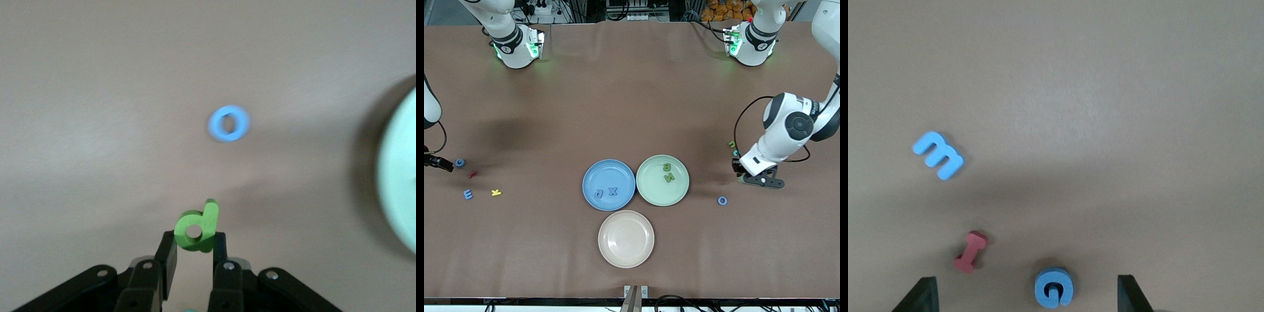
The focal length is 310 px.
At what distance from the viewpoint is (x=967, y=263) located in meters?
0.237

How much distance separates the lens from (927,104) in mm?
238

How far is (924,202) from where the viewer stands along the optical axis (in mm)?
241

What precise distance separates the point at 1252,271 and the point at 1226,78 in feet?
0.538

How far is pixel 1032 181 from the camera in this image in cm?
24.5

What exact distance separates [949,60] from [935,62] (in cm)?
1.0

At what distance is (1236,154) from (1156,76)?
0.300ft

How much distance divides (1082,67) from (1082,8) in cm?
4.5

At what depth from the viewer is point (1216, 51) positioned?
24.7cm

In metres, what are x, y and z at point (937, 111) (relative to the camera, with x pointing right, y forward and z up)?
(-0.093, 0.238, 0.034)

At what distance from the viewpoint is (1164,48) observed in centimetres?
24.5

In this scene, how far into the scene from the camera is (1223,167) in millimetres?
252

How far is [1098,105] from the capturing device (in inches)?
9.62

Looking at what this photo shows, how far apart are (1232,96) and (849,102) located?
304 mm

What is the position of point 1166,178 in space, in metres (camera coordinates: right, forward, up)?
(0.090, 0.250, -0.018)

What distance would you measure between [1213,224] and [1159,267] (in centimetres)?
5.7

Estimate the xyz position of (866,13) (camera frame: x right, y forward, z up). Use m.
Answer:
(-0.145, 0.232, 0.109)

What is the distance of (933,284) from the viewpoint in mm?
141
